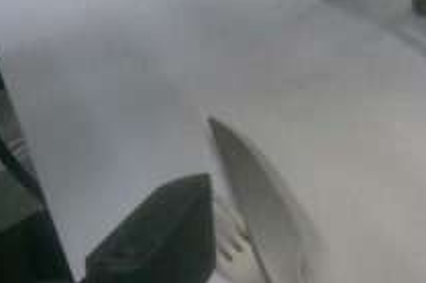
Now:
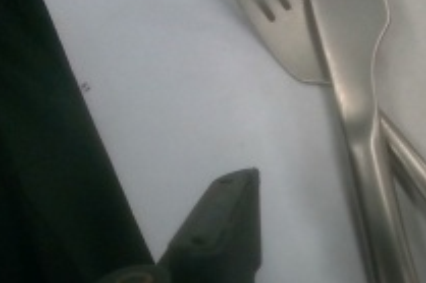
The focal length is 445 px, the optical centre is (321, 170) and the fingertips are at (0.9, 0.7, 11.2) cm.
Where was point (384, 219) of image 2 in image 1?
out of view
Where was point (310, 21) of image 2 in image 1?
[256, 255]
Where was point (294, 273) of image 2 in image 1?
out of view
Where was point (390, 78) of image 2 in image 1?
[316, 281]
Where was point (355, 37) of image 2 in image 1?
[286, 258]
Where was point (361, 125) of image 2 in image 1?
out of view
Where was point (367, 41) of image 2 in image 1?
[294, 258]
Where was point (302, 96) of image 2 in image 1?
out of view
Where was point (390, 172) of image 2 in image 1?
out of view
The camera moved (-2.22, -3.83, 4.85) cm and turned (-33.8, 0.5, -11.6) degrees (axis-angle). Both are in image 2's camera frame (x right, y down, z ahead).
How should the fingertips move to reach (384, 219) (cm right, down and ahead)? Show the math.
Same point in image 1: out of view, so can't triangulate
Estimated depth ≈ 12.6 cm
Right of the camera = (x − centre x) × depth / focal length = (384 − 321) × 12.6 / 445 = 1.8 cm
Down from the camera = (y − centre y) × depth / focal length = (219 − 170) × 12.6 / 445 = 1.4 cm
From the fingertips = (right, down, depth) − fingertips = (1.8, 1.4, 12.6) − (0.9, 0.7, 11.2) = (0.9, 0.7, 1.4) cm
Between the fingers? maybe
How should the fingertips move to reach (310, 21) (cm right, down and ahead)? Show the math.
Same point in image 1: (256, 255)
Lens distortion: small
Without the rotation = (256, 255) rotated by (33.8, -0.5, 11.6) degrees = (259, -34)
Parallax in y = -34 − 21 = -55 px
Pixels from centre = -34 − 170 = -204 px
Depth = (focal length × move down − pixels from centre × move ahead) / parallax = (445 × (-3.83) − (-204) × 4.85) / (-55) = (-1704.35 − (-989.4)) / (-55) = -714.95 / (-55) = 13.0 cm
Right of the camera = (x − centre x) × depth / focal length = (310 − 321) × 13.0 / 445 = -0.3 cm
Down from the camera = (y − centre y) × depth / focal length = (21 − 170) × 13.0 / 445 = -4.4 cm
From the fingertips = (right, down, depth) − fingertips = (-0.3, -4.4, 13.0) − (0.9, 0.7, 11.2) = (-1.2, -5.1, 1.8) cm
Between the fingers? no
